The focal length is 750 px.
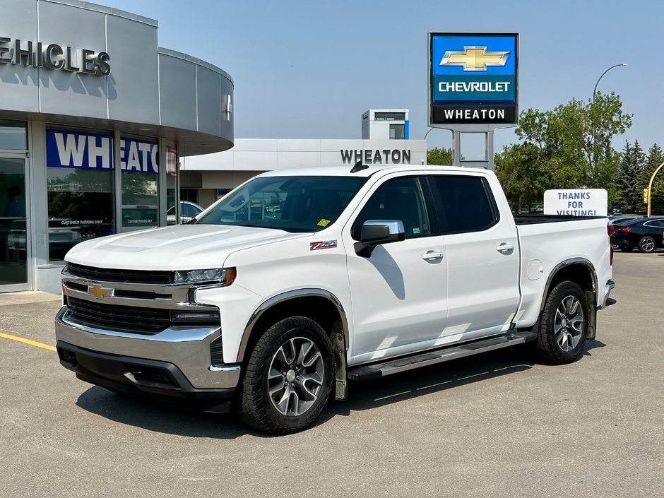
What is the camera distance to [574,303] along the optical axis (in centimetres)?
771

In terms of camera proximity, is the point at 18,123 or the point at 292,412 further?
the point at 18,123

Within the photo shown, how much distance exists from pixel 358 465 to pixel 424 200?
2565 mm

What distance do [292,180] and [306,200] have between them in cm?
49

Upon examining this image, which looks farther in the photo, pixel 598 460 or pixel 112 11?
pixel 112 11

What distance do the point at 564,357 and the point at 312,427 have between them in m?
3.24

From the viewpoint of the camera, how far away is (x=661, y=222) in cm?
2881

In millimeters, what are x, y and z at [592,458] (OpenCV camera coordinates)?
(1683, 1352, 4828)

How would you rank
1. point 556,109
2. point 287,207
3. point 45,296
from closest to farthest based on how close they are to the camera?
point 287,207 < point 45,296 < point 556,109

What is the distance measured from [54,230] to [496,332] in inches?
355

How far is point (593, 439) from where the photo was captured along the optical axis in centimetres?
523

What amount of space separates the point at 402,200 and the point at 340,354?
1.48 meters

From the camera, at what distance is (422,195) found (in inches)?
253

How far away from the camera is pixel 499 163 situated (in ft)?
202

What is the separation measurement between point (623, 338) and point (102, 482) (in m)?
6.93

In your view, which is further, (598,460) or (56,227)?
(56,227)

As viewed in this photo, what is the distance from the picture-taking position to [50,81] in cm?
1192

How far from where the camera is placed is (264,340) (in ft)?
16.6

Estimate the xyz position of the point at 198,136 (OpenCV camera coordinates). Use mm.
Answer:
(-2834, -2378, 15812)

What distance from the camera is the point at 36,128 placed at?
42.2 ft

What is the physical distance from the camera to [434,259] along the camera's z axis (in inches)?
244

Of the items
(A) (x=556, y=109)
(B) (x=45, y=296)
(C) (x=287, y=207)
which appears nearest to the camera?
(C) (x=287, y=207)

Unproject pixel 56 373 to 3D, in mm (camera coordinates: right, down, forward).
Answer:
(-2630, 1186, 7121)
